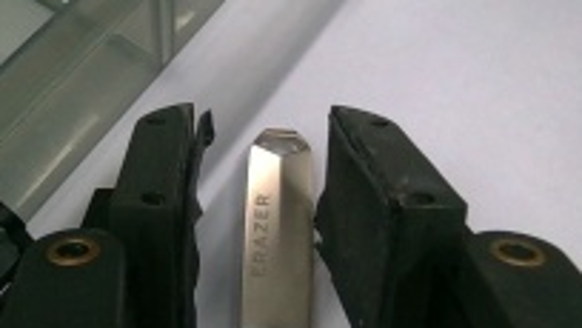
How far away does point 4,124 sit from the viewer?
82 mm

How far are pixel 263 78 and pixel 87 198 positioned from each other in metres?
0.044

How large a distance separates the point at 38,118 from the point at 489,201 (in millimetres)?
84

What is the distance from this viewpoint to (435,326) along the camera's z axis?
0.256 ft

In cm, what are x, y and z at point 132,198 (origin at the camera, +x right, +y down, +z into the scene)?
(-1.7, 0.4, 6.7)

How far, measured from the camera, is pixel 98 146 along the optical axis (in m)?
0.118

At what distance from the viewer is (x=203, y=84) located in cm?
12.7

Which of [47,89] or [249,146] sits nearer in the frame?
[47,89]

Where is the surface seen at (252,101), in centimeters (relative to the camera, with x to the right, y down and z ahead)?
(-0.8, -1.3, 12.7)

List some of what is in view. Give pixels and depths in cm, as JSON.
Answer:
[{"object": "small silver USB flash drive", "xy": [275, 238], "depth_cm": 10.9}]

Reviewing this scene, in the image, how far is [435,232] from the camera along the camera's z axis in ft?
0.250

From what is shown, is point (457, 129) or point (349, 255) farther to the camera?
point (457, 129)

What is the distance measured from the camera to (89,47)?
91 millimetres

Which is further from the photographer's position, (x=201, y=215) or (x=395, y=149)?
(x=201, y=215)

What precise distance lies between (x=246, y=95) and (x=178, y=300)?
6.6 centimetres

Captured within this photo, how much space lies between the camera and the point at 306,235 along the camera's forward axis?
110mm

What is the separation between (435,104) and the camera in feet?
0.432
